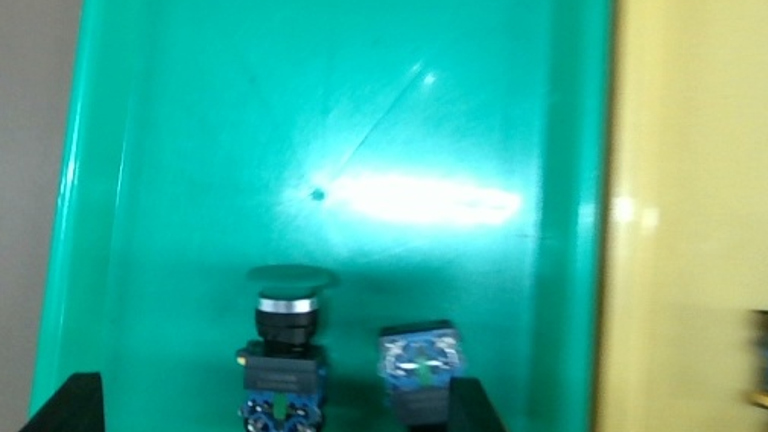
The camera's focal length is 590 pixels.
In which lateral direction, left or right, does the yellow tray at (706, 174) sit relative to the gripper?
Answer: My answer: right.
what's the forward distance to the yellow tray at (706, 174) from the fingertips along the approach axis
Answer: Around 0.106 meters to go.
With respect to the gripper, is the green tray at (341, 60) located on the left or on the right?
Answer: right
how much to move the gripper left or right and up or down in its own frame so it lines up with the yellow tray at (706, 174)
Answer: It's 0.187 meters right and 0.049 meters up.
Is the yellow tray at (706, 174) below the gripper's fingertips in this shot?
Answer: No.
